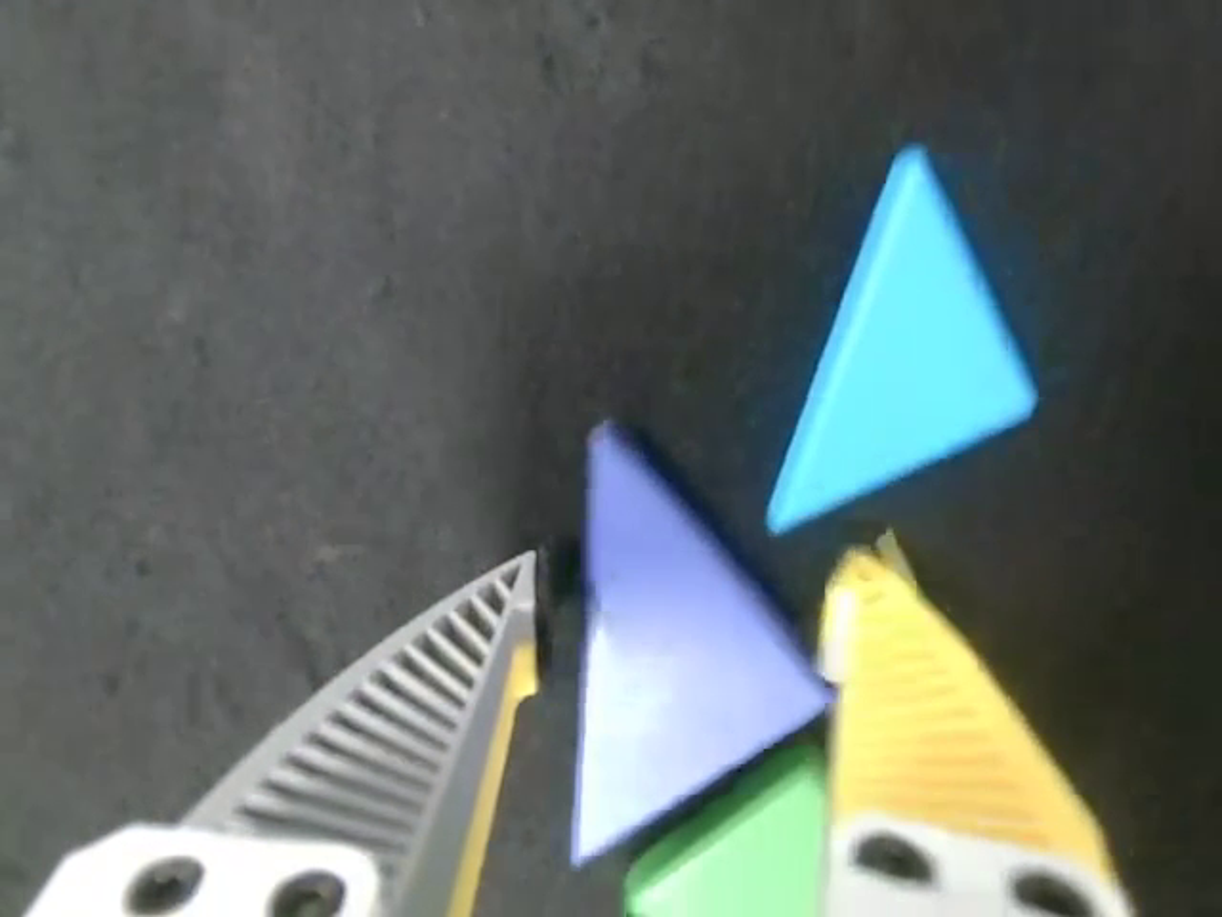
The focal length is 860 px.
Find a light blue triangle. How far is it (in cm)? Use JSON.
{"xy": [923, 377], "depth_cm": 11.2}
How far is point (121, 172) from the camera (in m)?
0.119
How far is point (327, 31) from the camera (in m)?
0.111
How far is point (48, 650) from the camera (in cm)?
14.2
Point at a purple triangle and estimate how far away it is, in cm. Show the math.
Position in the image: (697, 679)
Edges: (588, 644), (803, 654)
Apparent size = sqrt((803 - 588)^2 + (654 - 644)^2) = 215 px
Actual size ≈ 3.1 cm
Distance = focal length * actual size / apparent size = 860 * 3.1 / 215 = 12.4 cm
